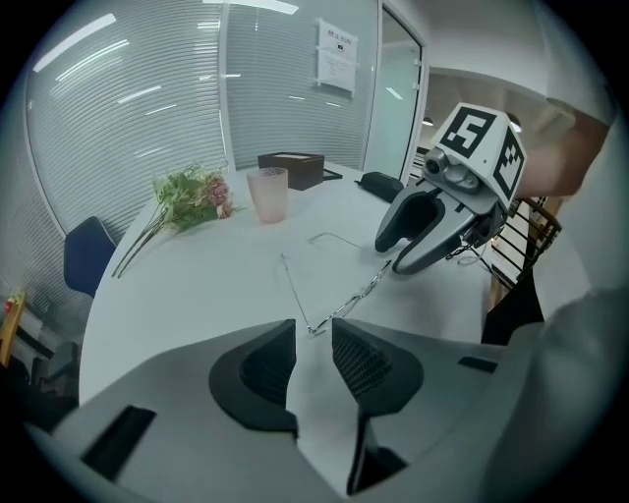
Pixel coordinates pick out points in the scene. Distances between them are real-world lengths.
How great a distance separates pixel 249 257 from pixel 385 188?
402 mm

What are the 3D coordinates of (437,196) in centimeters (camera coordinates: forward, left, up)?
(13.2, -13.8, 5.9)

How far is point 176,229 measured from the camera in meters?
0.273

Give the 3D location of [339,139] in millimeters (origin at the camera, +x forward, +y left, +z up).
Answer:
(934, -188, 817)

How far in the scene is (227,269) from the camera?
7.80 inches

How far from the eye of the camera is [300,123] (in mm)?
725

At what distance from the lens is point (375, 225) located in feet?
0.996

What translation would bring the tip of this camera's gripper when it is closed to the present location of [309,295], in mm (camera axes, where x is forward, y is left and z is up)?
(66, 14, -2)

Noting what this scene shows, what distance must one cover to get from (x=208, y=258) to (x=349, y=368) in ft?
0.795

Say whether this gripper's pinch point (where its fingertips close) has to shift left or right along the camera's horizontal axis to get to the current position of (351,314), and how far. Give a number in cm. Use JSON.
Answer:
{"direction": "right", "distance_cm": 3.4}

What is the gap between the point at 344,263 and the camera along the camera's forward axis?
21.8cm

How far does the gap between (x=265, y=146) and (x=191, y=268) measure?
0.800 metres

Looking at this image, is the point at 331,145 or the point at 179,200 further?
the point at 331,145

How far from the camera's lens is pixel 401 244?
259 mm

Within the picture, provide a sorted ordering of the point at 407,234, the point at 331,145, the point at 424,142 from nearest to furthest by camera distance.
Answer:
the point at 407,234
the point at 331,145
the point at 424,142

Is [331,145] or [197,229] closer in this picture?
[197,229]

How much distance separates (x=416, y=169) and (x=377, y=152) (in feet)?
3.971

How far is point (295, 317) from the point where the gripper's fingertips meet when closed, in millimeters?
56

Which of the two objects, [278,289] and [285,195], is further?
[285,195]

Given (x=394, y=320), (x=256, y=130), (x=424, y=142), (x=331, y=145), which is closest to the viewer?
(x=394, y=320)

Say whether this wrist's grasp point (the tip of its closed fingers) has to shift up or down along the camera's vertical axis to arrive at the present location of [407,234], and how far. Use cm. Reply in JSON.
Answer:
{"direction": "up", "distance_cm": 7.5}

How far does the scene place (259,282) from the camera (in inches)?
7.31

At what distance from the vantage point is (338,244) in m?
0.252

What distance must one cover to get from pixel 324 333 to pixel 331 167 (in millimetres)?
803

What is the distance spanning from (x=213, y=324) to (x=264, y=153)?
877 millimetres

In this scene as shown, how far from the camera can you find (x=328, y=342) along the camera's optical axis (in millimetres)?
134

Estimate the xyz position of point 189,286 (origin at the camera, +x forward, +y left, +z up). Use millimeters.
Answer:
(169, 175, -51)
